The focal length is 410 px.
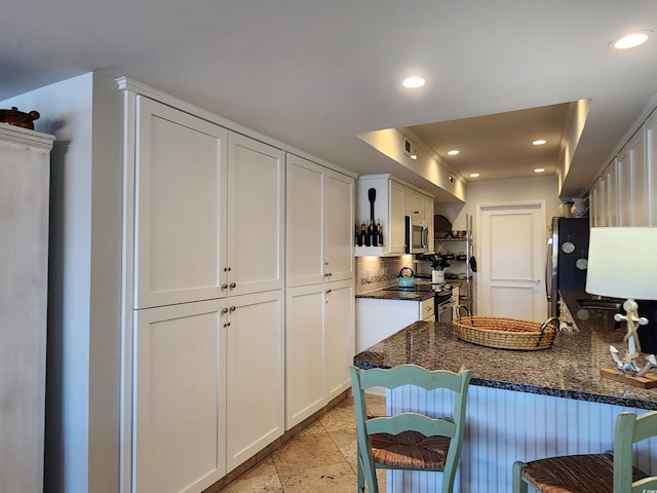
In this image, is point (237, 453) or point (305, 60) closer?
point (305, 60)

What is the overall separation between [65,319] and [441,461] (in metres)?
1.59

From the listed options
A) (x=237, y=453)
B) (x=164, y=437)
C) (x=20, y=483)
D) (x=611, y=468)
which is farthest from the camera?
(x=237, y=453)

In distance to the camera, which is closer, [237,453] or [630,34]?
[630,34]

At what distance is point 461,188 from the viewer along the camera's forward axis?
5980mm

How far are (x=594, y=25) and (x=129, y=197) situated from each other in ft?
6.11

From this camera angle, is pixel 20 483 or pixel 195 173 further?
pixel 195 173

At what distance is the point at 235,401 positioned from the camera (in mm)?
2354

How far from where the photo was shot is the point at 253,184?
8.22ft

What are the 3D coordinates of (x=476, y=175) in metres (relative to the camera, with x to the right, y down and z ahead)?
(2.09, -1.00, 5.74)

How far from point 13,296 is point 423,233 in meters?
4.13

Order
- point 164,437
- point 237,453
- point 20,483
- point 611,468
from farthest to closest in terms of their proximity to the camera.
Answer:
point 237,453, point 164,437, point 20,483, point 611,468

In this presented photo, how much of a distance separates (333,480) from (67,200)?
205 cm

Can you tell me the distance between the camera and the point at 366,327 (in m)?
3.90

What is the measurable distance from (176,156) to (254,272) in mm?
851

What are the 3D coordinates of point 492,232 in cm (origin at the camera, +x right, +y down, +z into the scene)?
(247, -21, 615)

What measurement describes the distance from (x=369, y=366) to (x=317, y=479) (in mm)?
1210

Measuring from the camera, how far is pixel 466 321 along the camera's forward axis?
2.16 m

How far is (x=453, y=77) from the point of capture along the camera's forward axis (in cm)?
174

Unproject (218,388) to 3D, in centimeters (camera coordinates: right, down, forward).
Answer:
(-60, 77, 222)

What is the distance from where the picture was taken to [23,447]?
158 cm

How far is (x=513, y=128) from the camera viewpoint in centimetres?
356

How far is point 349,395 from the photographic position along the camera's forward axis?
3.84 m
